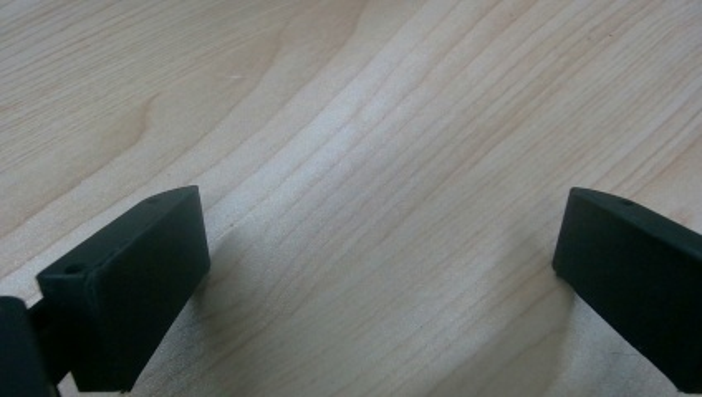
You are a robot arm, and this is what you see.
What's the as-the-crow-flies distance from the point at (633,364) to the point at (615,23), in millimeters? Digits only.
131
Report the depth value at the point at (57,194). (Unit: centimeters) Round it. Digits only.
11
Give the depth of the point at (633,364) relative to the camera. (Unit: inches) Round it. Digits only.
4
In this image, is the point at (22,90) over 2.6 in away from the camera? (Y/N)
Y
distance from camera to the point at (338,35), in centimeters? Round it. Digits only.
14
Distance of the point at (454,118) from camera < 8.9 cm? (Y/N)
N
